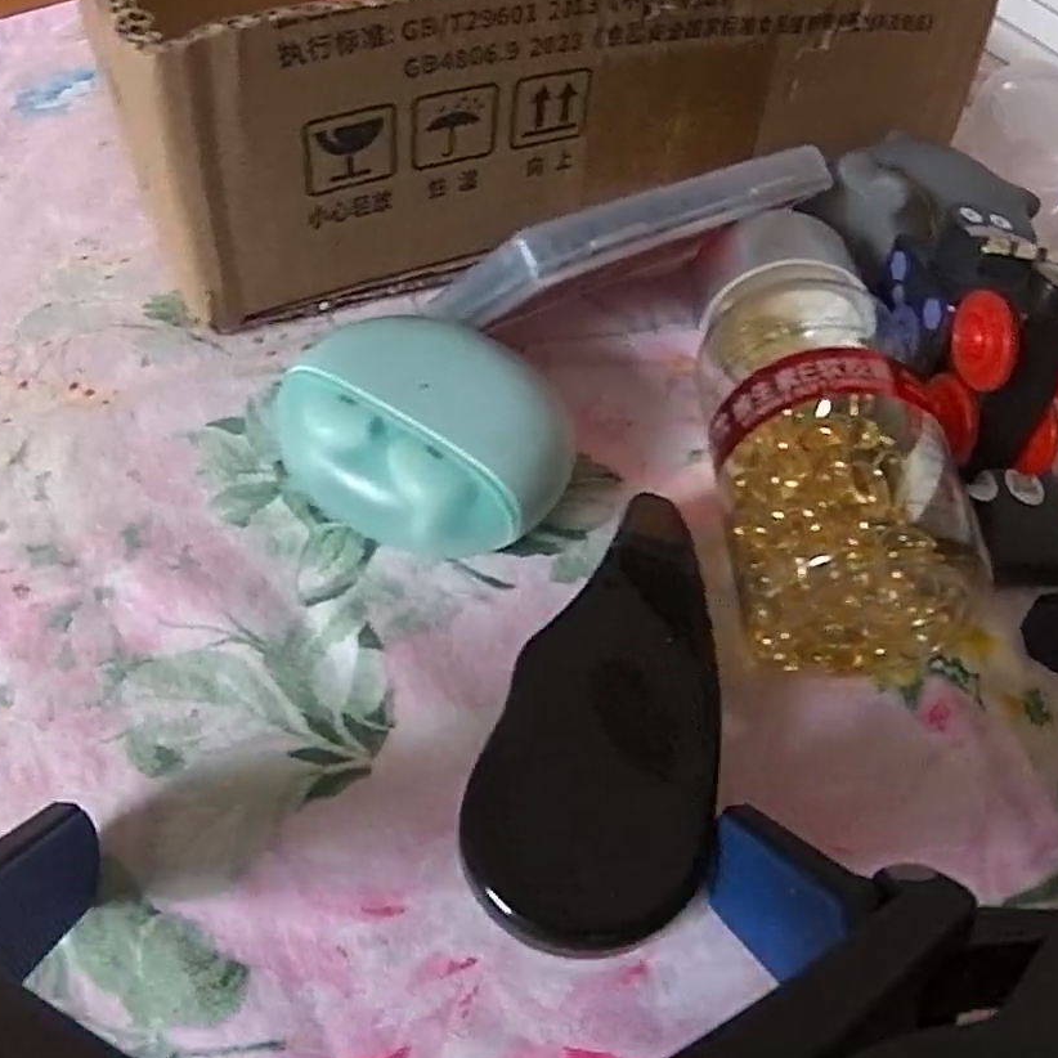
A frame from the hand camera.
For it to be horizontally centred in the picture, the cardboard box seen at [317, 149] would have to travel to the right.
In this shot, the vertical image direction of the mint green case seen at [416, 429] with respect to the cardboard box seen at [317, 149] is down.
